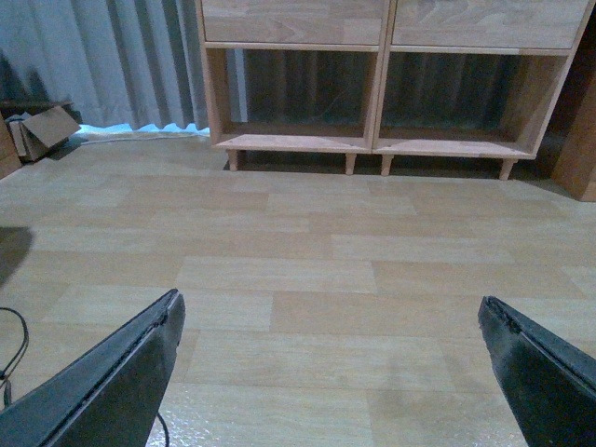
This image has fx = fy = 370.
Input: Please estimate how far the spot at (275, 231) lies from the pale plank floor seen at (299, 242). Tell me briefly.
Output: About 8.8 cm.
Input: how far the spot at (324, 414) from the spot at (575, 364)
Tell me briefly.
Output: 61.1 cm or so.
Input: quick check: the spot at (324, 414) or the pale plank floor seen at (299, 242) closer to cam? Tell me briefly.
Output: The spot at (324, 414), by the look of it.
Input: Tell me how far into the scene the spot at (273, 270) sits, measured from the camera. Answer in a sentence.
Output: It's roughly 93.1 cm from the lens.
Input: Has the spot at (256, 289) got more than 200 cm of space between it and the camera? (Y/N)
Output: N
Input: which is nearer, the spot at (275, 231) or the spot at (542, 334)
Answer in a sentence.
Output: That's the spot at (542, 334).
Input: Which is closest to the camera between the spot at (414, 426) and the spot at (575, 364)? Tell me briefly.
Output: The spot at (575, 364), by the look of it.
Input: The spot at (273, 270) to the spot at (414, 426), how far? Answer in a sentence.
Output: I'd say 46.8 cm.
